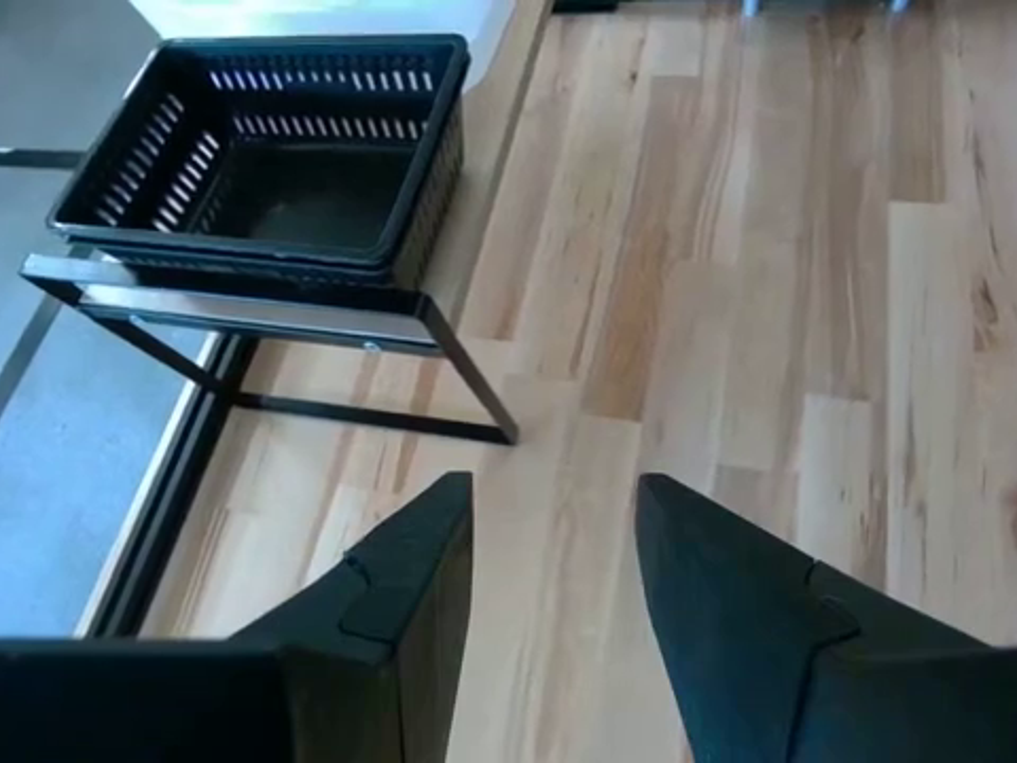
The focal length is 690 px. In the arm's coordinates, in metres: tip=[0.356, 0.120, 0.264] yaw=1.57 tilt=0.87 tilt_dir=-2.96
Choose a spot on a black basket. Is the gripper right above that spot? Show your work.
Black basket: at (265, 147)
Where the gripper would land: (645, 682)
Error right in the picture ≈ -0.159 m
Error up in the picture ≈ 0.240 m
Picture right, in the arm's axes = (cos(yaw), sin(yaw)) = (cos(1.57), sin(1.57)) = (0.001, 1.000)
Picture up, in the arm's axes = (-sin(yaw), cos(yaw)) = (-1.000, 0.001)
Move = error right * picture right + error up * picture up = -0.159 * (0.001, 1.000) + 0.240 * (-1.000, 0.001) = (-0.240, -0.159) m
Target = tip + move = (0.356, 0.120) + (-0.240, -0.159) = (0.116, -0.039) m
Length of the move = sqrt((-0.240)^2 + (-0.159)^2) = 0.288 m
Lined up (within 0.02 m)? 0.288 >= 0.02, so no
